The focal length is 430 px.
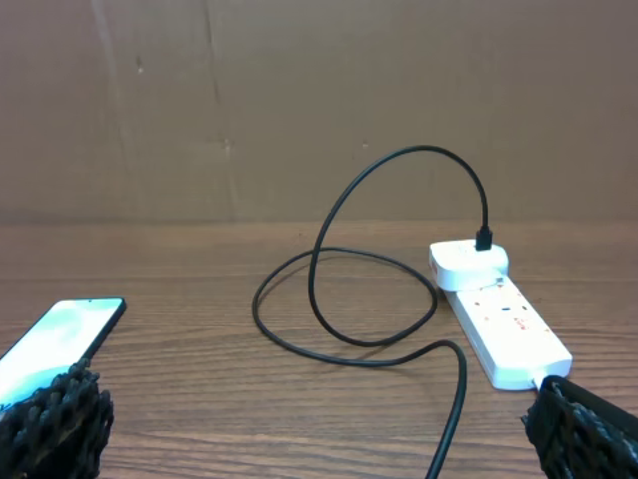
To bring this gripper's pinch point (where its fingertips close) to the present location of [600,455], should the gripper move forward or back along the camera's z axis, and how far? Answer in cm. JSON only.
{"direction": "back", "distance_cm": 2.2}

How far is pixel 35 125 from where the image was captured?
61.7 centimetres

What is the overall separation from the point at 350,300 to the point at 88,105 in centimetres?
45.3

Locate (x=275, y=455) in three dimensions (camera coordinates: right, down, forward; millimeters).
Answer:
(-29, 144, 289)

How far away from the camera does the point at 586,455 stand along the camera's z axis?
0.077m

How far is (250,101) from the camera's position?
57.5 centimetres

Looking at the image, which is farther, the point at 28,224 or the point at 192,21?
the point at 28,224

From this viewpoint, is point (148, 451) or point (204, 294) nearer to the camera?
point (148, 451)

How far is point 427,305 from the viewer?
1.419 ft

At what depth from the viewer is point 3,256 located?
0.593 metres

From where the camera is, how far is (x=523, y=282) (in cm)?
45.8

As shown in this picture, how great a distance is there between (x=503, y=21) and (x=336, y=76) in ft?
0.682

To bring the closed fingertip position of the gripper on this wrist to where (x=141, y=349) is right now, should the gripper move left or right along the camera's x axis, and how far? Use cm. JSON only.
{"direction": "left", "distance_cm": 16.4}

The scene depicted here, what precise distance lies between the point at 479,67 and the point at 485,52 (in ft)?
0.059

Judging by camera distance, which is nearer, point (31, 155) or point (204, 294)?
point (204, 294)

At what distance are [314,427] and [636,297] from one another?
348 millimetres

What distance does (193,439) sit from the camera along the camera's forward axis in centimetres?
30.4

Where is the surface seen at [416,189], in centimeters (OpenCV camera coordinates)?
(13.8, -7.1, 60.9)

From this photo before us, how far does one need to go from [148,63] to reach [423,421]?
20.96 inches

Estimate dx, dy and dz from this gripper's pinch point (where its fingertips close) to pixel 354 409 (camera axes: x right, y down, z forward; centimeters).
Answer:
(2.4, 9.1, 22.4)

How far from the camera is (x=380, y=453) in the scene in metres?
0.284

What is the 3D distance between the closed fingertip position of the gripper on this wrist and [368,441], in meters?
0.226

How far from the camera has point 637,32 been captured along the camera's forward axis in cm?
49.7

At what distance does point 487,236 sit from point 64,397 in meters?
0.380

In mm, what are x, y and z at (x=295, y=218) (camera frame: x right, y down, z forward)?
(-34, -31, 646)

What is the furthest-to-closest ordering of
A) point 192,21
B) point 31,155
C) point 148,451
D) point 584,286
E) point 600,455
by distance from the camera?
1. point 31,155
2. point 192,21
3. point 584,286
4. point 148,451
5. point 600,455

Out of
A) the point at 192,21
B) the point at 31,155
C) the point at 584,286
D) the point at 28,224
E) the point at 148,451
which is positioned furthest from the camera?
the point at 28,224
